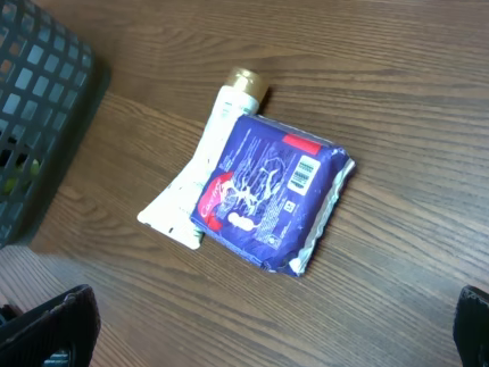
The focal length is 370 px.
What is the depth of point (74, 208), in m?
0.558
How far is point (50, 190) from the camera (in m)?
0.577
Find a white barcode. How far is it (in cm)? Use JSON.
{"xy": [298, 184], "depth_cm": 32.9}
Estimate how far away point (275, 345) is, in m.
0.363
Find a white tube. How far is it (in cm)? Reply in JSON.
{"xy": [167, 213], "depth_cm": 41.3}
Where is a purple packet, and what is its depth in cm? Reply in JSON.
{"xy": [268, 197], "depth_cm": 33.9}
